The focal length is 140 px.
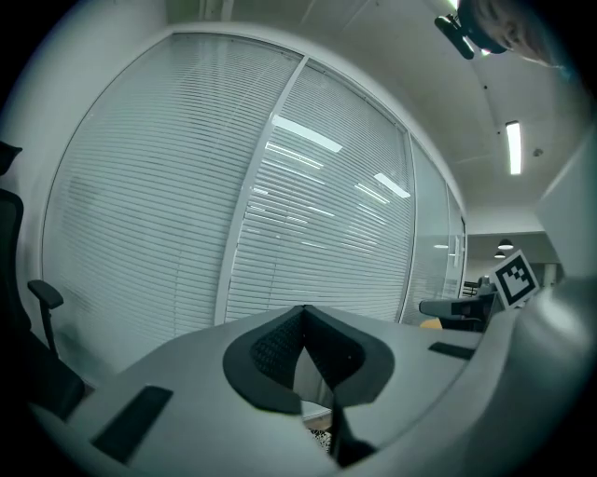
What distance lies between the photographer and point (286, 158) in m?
0.574

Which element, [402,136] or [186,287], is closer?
[186,287]

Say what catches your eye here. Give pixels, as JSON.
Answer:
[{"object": "blinds", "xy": [168, 185]}]

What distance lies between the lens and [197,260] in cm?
44.6

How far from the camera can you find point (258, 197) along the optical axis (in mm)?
530

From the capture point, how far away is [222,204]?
1.589 feet

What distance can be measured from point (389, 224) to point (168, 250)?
116.4cm

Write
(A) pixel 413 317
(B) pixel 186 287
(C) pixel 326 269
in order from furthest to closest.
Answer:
(A) pixel 413 317, (C) pixel 326 269, (B) pixel 186 287

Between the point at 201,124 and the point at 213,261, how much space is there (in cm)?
59.5

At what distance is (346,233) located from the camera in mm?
684

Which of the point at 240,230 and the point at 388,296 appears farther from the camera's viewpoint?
the point at 388,296

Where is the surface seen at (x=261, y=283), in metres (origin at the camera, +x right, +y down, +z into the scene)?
(-0.148, 0.178, 0.525)

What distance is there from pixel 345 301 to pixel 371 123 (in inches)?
50.42

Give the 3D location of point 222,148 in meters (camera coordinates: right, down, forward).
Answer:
(-0.318, -0.371, 0.480)

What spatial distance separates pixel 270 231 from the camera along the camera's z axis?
1.787 ft

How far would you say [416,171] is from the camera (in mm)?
1022

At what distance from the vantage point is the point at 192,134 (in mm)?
427

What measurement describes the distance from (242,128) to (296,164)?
29.5 cm
